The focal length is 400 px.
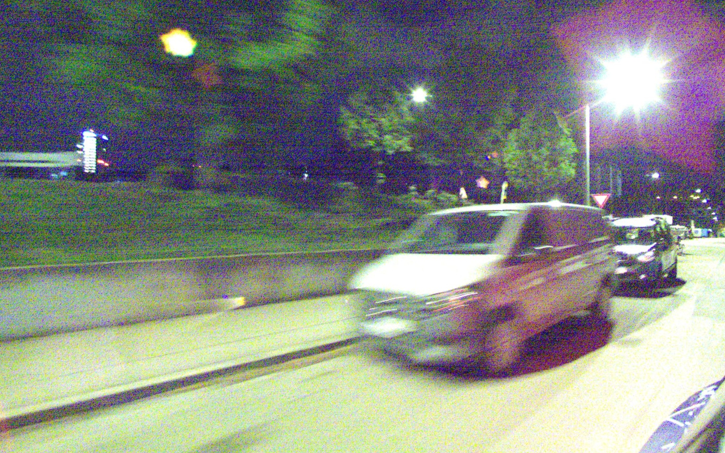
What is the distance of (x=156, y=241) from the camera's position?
6806 mm

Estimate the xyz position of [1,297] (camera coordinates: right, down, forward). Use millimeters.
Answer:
(-4591, 874, 5029)

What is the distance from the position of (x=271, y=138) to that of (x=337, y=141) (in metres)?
46.3

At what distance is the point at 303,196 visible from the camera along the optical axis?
1119 centimetres

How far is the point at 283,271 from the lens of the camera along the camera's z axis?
7598 millimetres

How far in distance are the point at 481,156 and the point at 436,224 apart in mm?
12141

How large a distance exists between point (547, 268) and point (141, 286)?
5.77m

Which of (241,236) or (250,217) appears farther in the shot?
(250,217)

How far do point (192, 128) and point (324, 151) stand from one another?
4762 cm

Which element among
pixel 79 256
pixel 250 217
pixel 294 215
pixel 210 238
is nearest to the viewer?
pixel 79 256

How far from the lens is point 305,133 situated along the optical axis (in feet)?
35.0

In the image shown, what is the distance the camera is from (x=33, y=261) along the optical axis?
5.36m

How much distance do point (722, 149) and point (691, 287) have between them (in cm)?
4205

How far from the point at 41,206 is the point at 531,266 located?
26.9ft

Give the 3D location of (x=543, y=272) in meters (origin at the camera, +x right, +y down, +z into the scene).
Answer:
(2.21, 0.54, 4.89)

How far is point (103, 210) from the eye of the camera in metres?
7.42

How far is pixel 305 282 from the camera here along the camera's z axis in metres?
7.95

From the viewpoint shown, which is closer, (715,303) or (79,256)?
(79,256)

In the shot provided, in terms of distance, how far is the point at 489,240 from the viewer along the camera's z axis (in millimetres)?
4801

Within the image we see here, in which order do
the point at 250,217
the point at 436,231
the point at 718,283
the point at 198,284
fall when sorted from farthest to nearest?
the point at 718,283, the point at 250,217, the point at 198,284, the point at 436,231

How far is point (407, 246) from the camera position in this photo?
221 inches

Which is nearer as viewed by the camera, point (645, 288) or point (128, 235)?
point (128, 235)

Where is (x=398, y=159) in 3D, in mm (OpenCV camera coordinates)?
(4397, -7998, 48854)
